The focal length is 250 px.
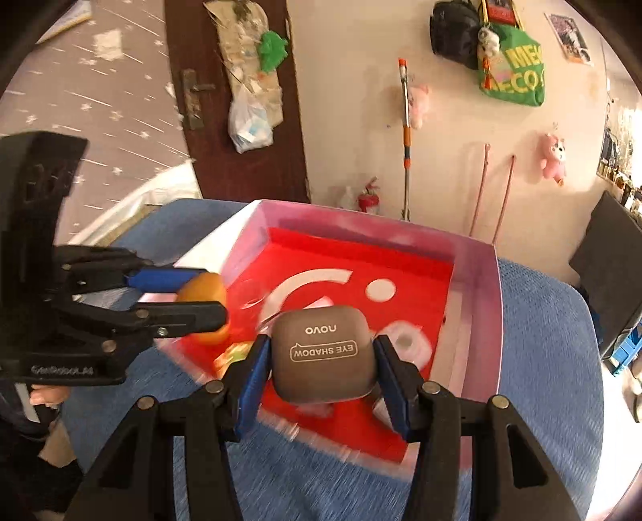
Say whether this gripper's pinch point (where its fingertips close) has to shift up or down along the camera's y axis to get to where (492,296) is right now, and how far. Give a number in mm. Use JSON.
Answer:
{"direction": "up", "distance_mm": 20}

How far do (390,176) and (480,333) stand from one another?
1277 millimetres

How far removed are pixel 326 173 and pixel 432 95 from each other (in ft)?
2.726

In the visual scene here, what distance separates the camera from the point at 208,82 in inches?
26.04

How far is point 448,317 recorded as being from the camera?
0.240 meters

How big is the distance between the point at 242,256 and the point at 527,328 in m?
0.385

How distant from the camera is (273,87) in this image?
36.11 inches

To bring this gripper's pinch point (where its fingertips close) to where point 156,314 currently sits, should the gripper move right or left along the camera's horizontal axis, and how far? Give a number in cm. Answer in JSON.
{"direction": "left", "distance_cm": 7.6}

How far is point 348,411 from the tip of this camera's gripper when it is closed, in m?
0.096

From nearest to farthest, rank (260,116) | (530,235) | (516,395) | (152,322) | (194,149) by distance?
1. (152,322)
2. (516,395)
3. (194,149)
4. (260,116)
5. (530,235)

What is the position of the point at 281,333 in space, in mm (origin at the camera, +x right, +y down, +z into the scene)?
(-19, 26, 112)

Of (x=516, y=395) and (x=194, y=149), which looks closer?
(x=516, y=395)

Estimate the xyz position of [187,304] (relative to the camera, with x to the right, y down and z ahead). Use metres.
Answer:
(-0.068, 0.013, 0.111)

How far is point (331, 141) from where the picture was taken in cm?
129.4

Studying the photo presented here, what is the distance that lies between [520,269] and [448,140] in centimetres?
100.6

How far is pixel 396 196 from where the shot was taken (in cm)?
133.6

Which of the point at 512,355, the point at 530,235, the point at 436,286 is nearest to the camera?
the point at 512,355

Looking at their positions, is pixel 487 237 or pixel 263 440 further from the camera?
pixel 487 237

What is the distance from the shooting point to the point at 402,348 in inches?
7.62

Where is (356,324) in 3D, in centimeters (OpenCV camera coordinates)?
(1.6, 2.1, 11.2)

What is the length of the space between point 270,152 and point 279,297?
3.689ft

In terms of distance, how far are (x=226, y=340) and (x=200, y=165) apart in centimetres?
85.2

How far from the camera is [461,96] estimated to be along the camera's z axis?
30.41 inches

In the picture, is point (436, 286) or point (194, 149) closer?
point (436, 286)

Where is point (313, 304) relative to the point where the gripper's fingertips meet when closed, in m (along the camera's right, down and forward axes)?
(-0.010, -0.009, 0.126)

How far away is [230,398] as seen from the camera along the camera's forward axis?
70mm

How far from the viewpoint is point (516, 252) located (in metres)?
1.112
